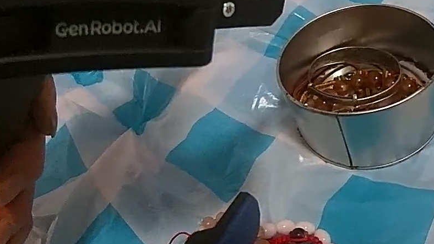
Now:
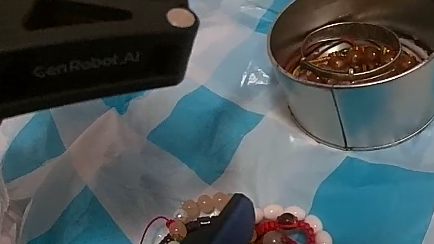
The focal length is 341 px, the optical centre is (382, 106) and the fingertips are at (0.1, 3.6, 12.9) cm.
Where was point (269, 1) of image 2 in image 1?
[277, 27]
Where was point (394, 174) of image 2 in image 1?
[395, 191]
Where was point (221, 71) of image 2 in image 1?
[233, 95]
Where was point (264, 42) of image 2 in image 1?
[273, 66]
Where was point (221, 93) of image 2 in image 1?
[234, 116]
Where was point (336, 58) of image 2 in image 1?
[341, 82]
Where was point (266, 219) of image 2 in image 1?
[279, 234]
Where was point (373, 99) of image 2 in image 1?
[375, 122]
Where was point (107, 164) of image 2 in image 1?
[128, 184]
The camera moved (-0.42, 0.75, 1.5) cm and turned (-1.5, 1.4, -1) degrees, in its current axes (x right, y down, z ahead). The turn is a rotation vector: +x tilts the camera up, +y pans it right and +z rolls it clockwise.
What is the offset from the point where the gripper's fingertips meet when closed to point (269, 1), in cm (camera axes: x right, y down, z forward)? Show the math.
Same point in image 1: (277, 27)
Lens distortion: too large to triangulate
Estimated depth: about 23.4 cm
Right of the camera: about -8.4 cm
Down from the camera: about -7.7 cm
From the fingertips = (right, down, depth) - fingertips = (-8.4, -7.7, 23.4) - (0.1, 3.6, 12.9) = (-8.5, -11.3, 10.5) cm
Between the fingers? no
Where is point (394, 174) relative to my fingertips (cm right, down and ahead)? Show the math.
Same point in image 1: (395, 191)
Lens distortion: too large to triangulate
Estimated depth: about 16.3 cm
Right of the camera = (x - centre x) * depth / focal length = (394 - 382) * 16.3 / 341 = 0.6 cm
Down from the camera = (y - centre y) * depth / focal length = (174 - 106) * 16.3 / 341 = 3.3 cm
From the fingertips = (right, down, depth) - fingertips = (0.6, 3.3, 16.3) - (0.1, 3.6, 12.9) = (0.5, -0.3, 3.4) cm
Between the fingers? no
